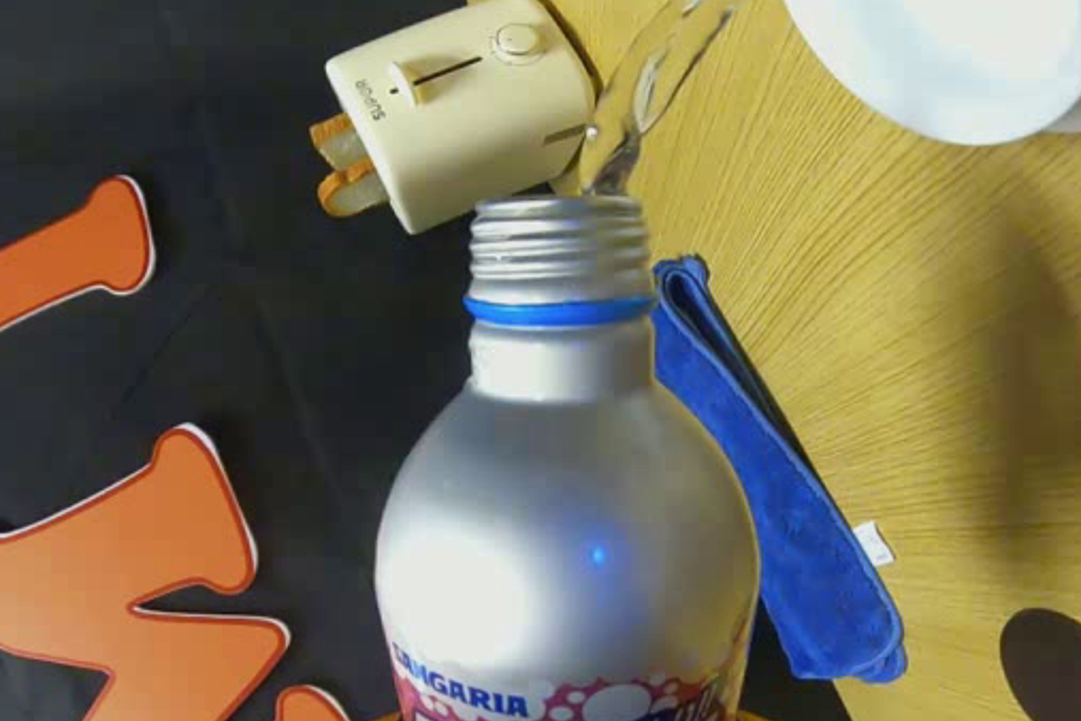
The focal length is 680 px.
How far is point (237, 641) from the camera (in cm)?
45.6
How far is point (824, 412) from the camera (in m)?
0.301
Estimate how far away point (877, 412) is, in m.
0.256
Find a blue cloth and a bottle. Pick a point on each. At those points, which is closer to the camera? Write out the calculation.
Blue cloth: at (824, 643), depth: about 34.4 cm
Bottle: at (568, 562), depth: about 8.6 cm
Compare the depths: 8.6 < 34.4
Closer: bottle
